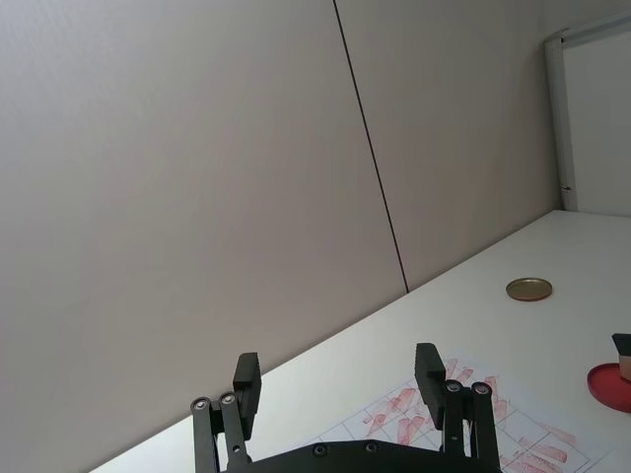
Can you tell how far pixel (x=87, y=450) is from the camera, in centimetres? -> 49.0 centimetres
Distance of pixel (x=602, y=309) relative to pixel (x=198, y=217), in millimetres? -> 561 millimetres
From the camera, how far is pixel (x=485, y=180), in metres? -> 0.762 metres
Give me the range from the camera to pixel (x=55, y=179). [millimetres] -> 440 millimetres
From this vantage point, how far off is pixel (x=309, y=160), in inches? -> 22.9 inches
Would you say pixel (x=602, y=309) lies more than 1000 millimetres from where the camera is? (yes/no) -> No
